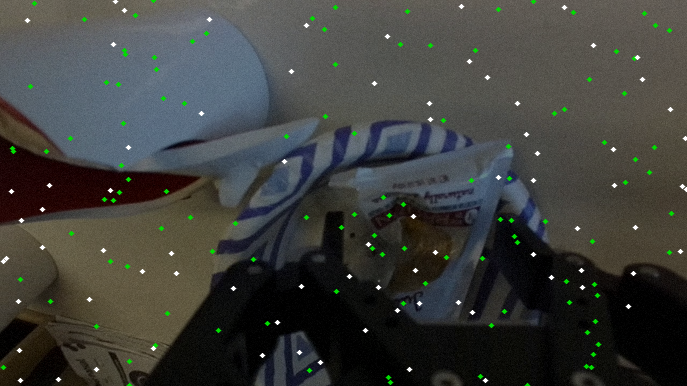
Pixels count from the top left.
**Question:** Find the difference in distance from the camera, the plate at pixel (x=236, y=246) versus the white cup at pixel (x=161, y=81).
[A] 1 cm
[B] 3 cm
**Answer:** [B] 3 cm

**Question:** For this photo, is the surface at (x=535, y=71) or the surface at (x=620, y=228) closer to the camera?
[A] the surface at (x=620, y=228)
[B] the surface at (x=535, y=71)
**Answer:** [B] the surface at (x=535, y=71)

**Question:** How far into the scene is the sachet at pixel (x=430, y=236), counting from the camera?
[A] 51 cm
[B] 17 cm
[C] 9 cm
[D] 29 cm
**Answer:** [B] 17 cm

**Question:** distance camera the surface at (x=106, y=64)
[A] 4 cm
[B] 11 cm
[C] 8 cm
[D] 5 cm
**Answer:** [B] 11 cm

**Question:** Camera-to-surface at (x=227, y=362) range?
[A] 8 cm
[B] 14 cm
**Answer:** [A] 8 cm

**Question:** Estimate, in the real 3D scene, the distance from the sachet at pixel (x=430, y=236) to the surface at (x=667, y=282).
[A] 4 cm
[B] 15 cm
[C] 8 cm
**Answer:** [C] 8 cm

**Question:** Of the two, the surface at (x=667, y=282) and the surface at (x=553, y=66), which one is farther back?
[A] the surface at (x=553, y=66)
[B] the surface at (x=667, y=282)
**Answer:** [A] the surface at (x=553, y=66)

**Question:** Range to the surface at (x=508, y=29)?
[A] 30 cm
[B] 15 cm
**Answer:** [B] 15 cm

